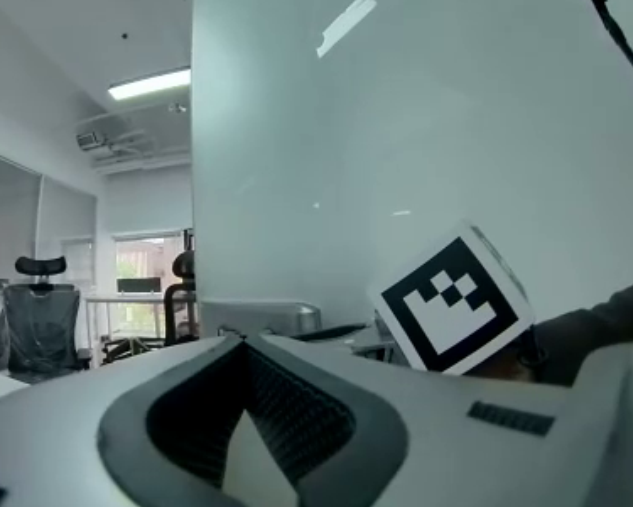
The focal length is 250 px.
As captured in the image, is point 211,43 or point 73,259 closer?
point 211,43

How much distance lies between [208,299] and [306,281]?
15.4 centimetres

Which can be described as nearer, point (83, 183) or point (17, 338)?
point (17, 338)

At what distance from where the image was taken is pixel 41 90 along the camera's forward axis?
5.241 ft

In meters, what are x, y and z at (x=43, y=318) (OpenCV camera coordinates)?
(-1.646, 0.500, 1.016)

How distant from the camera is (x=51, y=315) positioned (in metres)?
1.063

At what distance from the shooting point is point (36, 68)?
53.42 inches

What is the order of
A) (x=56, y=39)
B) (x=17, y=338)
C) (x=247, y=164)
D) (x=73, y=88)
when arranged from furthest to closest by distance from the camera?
1. (x=73, y=88)
2. (x=56, y=39)
3. (x=17, y=338)
4. (x=247, y=164)

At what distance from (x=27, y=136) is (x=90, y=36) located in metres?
1.500

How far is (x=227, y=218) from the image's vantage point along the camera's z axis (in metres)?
0.346

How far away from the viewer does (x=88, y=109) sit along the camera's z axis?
248.2 centimetres

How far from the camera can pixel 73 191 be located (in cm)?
258.7

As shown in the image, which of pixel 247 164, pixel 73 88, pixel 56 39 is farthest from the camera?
pixel 73 88

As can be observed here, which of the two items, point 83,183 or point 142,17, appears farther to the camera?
point 83,183

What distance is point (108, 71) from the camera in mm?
2099

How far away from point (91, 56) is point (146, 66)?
0.743 metres

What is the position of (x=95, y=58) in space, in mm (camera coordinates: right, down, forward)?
(-2628, -2434, 1805)

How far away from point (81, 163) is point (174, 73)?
2579 mm

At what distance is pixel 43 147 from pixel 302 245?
3.995 meters

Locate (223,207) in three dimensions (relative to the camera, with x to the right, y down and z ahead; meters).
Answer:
(-0.133, -0.066, 0.347)

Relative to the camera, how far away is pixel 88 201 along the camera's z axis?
2.954m

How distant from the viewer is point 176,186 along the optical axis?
11.983ft

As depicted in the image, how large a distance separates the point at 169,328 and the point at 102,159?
12.840 ft
